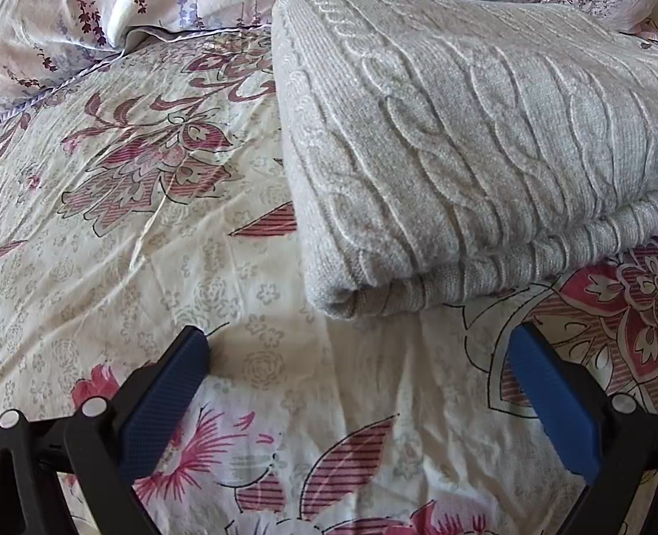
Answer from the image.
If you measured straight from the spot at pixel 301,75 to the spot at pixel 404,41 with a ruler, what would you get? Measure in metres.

About 0.038 m apart.

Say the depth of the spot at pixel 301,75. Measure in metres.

Around 0.114 m.

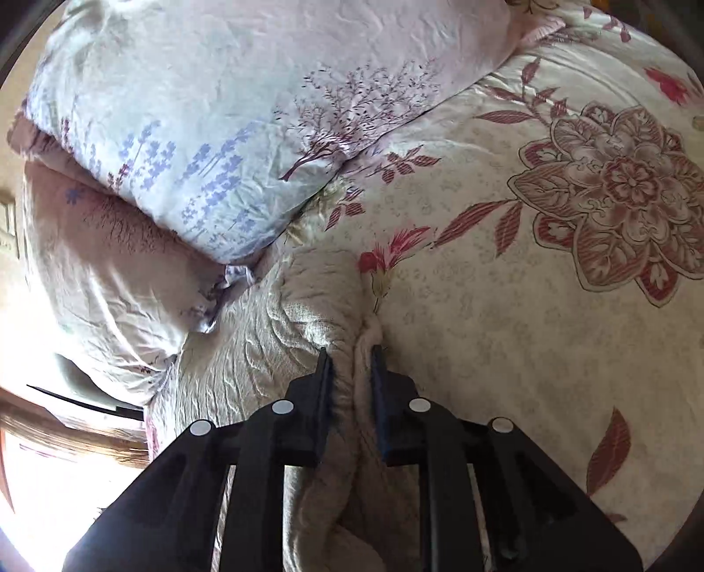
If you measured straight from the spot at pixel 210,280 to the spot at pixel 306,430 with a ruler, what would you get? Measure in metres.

About 0.260 m apart.

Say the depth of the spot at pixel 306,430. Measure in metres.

Around 0.072 m.

